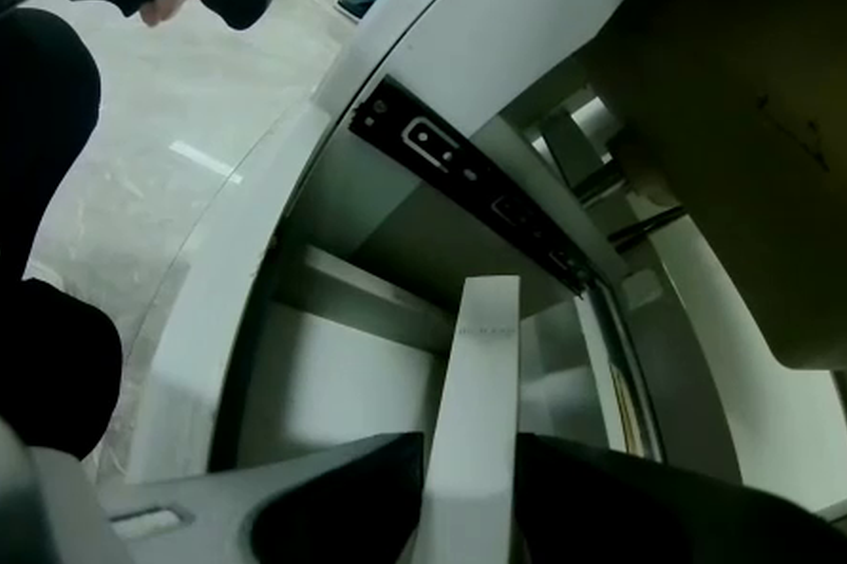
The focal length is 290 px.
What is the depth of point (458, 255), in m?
0.198
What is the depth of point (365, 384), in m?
0.207
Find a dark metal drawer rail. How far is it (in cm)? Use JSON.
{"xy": [468, 169], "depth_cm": 13.8}
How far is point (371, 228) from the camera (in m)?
0.175
